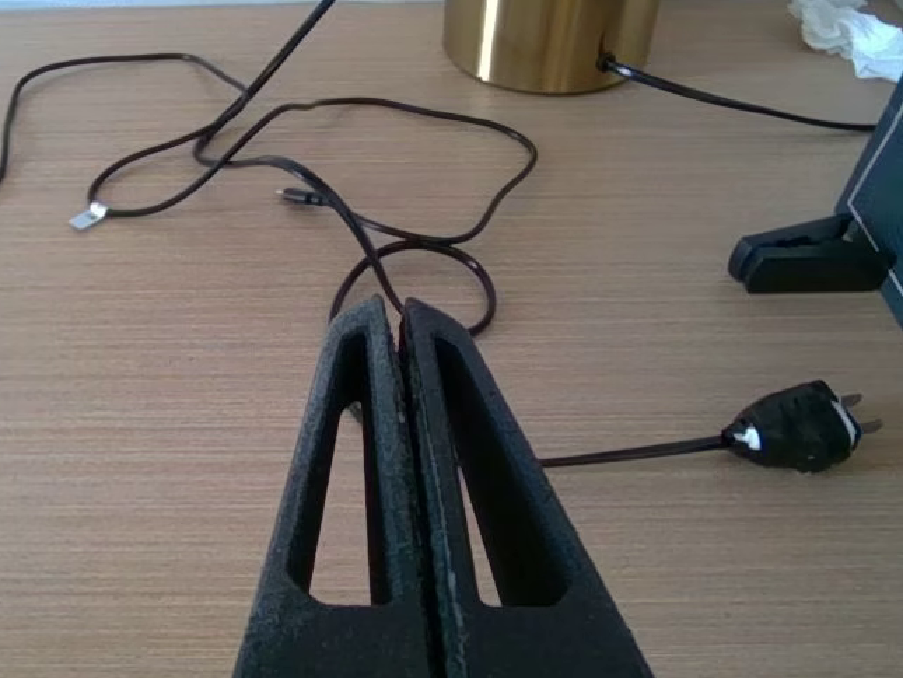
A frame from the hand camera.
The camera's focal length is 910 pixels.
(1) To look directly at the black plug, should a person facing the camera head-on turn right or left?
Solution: Left.
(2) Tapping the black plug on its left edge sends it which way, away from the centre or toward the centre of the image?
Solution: Away from the centre.
